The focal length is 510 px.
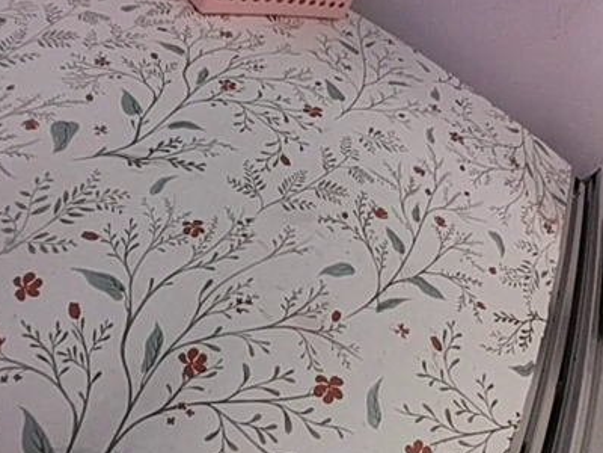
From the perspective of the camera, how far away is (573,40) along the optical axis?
56.4 centimetres

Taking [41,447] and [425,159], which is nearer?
[41,447]

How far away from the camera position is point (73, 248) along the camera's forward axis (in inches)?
10.36

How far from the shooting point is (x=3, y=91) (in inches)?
12.66

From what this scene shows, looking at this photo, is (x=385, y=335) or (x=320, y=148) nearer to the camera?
(x=385, y=335)

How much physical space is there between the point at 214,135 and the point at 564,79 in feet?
1.584

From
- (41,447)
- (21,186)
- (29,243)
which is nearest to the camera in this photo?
(41,447)

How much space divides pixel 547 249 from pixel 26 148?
433mm

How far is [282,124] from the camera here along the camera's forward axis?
40.4 centimetres

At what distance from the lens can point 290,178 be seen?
365 mm

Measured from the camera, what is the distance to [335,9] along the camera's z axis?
1.869 ft

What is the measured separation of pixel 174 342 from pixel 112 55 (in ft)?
0.857

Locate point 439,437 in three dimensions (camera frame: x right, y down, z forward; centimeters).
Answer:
(7.9, 11.9, 26.8)

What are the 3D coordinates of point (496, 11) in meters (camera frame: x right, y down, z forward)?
(0.251, -0.282, 0.597)

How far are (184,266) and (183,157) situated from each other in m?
0.090

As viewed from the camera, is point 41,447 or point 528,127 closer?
point 41,447

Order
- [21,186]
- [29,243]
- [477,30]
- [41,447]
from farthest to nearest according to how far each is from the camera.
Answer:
[477,30]
[21,186]
[29,243]
[41,447]

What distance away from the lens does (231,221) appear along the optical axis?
12.51 inches

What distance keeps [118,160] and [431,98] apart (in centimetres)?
35.6

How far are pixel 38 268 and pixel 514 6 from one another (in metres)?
0.611

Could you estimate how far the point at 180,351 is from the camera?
24.8 centimetres

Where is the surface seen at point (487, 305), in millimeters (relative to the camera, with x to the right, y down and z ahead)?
(136, 56, 355)

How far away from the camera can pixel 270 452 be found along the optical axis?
0.230 metres
